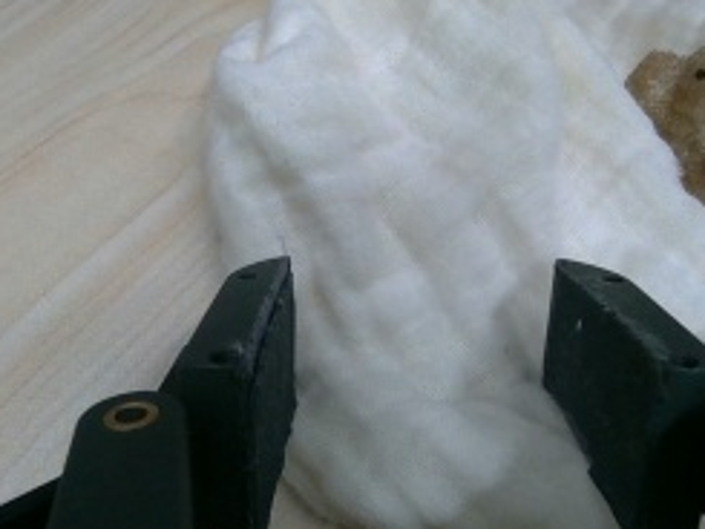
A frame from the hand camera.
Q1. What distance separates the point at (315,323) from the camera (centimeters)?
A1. 9.6cm.

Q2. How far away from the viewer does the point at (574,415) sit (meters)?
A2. 0.084m.

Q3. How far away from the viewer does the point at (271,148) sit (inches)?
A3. 4.1in.

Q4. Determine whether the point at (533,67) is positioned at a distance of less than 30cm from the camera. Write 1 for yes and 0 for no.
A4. 1

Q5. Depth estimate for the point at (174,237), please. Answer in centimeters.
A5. 12.4cm.

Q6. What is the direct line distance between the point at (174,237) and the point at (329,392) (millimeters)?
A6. 52mm.

